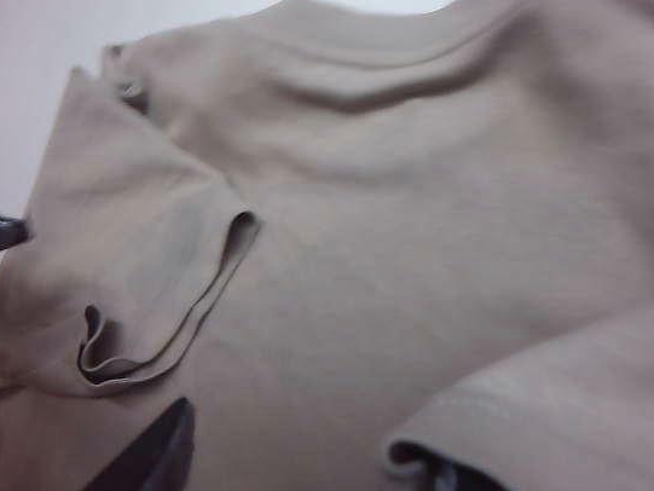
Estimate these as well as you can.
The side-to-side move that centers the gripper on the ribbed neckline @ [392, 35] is 19mm to the right.
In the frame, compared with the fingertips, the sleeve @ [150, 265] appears higher.
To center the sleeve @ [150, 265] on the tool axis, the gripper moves 110mm to the left and 105mm down.
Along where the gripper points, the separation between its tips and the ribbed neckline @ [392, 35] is 194mm.
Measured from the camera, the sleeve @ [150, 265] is 300mm away.
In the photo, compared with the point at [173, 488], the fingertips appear higher.
